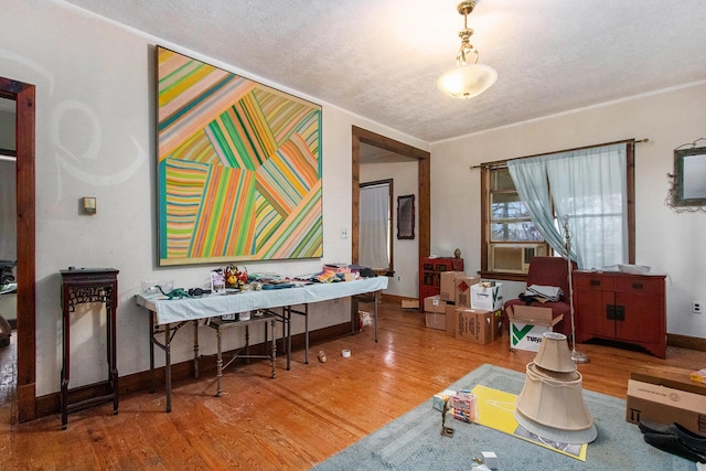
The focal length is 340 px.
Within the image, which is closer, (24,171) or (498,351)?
(24,171)

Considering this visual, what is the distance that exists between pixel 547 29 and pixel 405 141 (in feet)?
9.29

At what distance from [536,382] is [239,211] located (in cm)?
278

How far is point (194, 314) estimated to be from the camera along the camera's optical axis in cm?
246

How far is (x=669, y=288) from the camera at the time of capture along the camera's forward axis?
383cm

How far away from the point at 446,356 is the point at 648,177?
320 centimetres

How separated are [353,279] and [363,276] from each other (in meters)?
0.28

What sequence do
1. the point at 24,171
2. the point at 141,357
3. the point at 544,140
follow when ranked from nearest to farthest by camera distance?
the point at 24,171, the point at 141,357, the point at 544,140

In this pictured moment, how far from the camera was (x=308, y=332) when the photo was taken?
3.72 meters

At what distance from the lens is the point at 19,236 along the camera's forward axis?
2.23 meters

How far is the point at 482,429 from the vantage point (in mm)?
2121

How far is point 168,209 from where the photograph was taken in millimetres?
2824

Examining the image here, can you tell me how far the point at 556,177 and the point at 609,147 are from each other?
2.11 ft

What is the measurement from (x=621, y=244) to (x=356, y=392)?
3686 millimetres

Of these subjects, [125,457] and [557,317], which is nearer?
[125,457]

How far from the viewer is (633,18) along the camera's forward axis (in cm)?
252

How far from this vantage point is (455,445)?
6.44ft

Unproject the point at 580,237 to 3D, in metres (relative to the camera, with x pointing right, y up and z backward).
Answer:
(2.90, -0.03, -4.30)

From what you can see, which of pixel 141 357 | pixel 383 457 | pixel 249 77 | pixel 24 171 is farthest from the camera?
pixel 249 77

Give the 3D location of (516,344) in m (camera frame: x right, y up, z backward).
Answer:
(1.81, -1.21, -3.74)

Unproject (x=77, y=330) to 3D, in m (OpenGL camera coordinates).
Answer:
(-1.99, -0.68, -2.44)

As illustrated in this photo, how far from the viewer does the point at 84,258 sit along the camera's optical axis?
2463 millimetres

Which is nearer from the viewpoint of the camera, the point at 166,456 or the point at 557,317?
the point at 166,456
